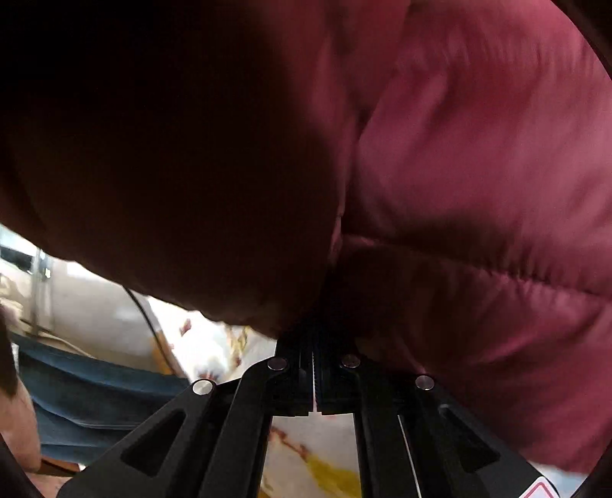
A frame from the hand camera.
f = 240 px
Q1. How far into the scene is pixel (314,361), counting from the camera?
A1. The depth is 8.2 centimeters.

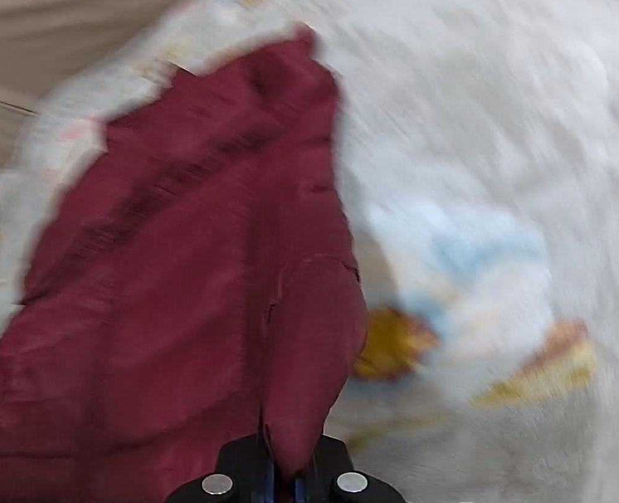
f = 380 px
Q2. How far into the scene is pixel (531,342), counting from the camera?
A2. The depth is 16.0 centimeters.

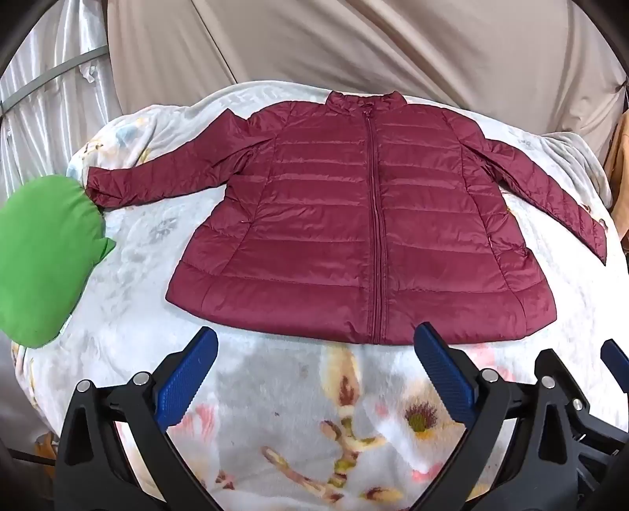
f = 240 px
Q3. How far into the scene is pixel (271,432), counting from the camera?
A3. The depth is 17.4 centimeters.

